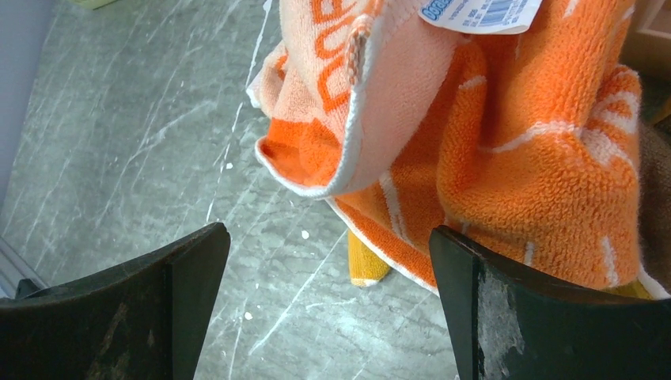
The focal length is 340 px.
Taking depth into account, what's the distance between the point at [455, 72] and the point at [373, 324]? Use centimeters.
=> roughly 18.6 centimetres
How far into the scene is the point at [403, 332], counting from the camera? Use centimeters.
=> roughly 23.8 centimetres
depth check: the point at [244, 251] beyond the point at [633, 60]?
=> yes
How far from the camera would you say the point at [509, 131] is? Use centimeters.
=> roughly 11.5 centimetres
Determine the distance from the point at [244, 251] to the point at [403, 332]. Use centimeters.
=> roughly 15.8 centimetres
